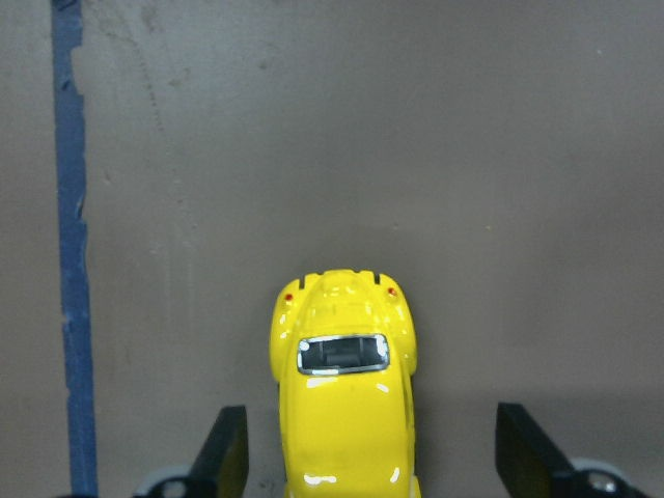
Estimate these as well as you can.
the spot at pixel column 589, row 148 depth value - 16.1 cm.
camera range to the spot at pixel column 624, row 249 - 16.5 cm.
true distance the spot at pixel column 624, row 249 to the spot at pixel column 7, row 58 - 22.1 cm.
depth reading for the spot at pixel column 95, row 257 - 17.0 cm.
